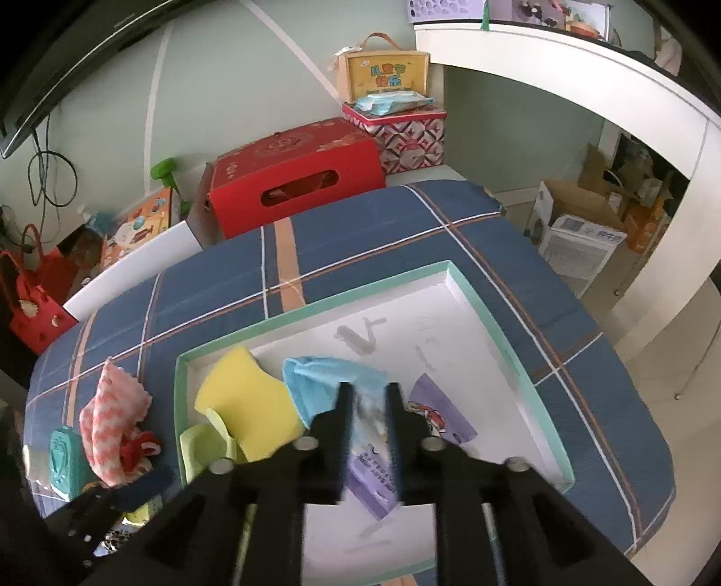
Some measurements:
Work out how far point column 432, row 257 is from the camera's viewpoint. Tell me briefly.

Point column 432, row 257 sits 307 mm from the camera.

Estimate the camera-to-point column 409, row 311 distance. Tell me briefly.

Measured from the camera, point column 409, row 311 is 264 mm away.

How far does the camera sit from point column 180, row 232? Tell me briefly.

The distance between the lens and point column 180, row 232 is 387 mm.

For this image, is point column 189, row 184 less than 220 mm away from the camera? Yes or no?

No.

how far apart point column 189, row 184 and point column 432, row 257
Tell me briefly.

Measured in 3D, the distance from point column 189, row 184 to point column 432, row 257 is 654 mm.

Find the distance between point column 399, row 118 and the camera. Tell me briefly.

Measured from the camera, point column 399, row 118 is 471 mm away.

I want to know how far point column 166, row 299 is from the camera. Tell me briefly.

Point column 166, row 299 appears at a camera distance of 329 mm.

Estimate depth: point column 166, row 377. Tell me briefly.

Seen from the camera, point column 166, row 377 lies at a depth of 257 mm.

